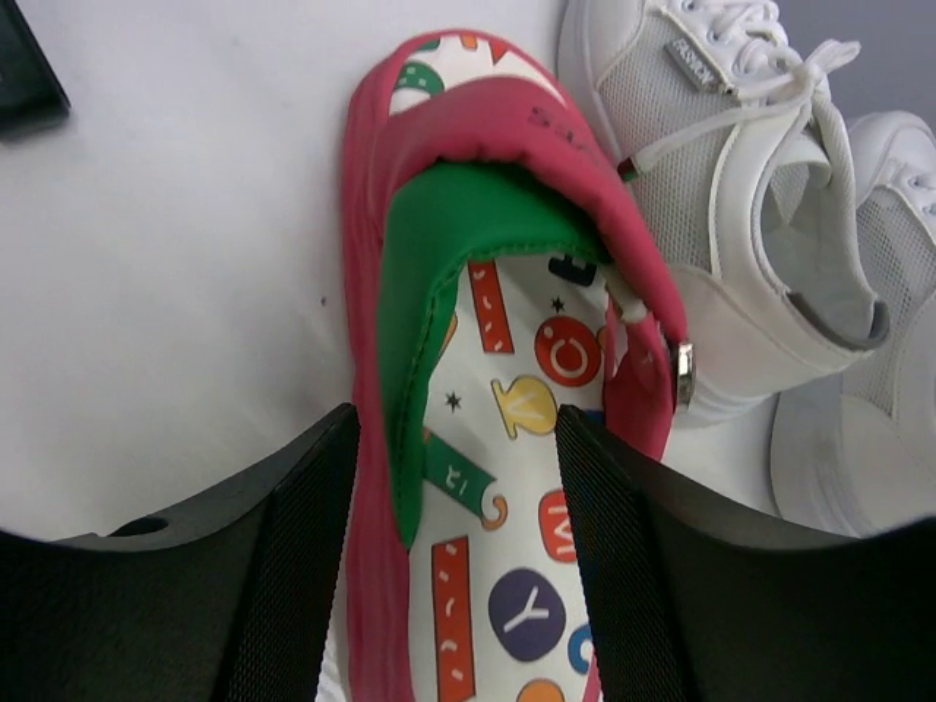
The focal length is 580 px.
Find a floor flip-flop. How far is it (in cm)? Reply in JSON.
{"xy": [492, 225], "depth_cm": 13.6}
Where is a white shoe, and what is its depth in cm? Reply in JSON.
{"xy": [693, 91], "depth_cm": 21.8}
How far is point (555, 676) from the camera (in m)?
0.166
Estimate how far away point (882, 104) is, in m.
0.367
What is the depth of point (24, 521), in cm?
15.8
